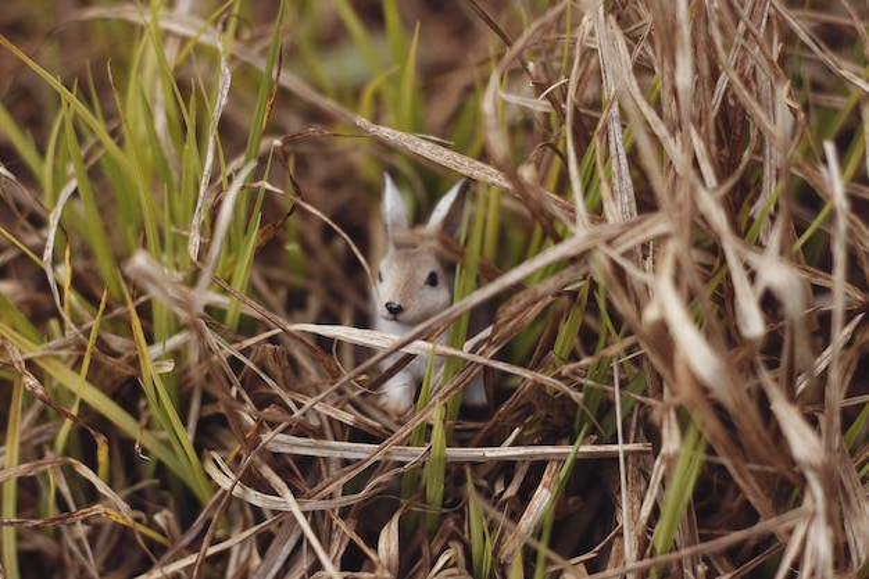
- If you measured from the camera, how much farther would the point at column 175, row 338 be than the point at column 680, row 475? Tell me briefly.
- 58 mm more distance.
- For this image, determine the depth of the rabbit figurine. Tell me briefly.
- About 405 mm from the camera.
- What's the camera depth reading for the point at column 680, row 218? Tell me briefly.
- 325 mm from the camera.
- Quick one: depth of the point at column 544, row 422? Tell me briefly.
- About 391 mm.
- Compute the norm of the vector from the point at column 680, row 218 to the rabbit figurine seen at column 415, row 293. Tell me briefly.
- It comes to 104 mm.
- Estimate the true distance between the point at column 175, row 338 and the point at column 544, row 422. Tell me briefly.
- Estimated: 110 mm.
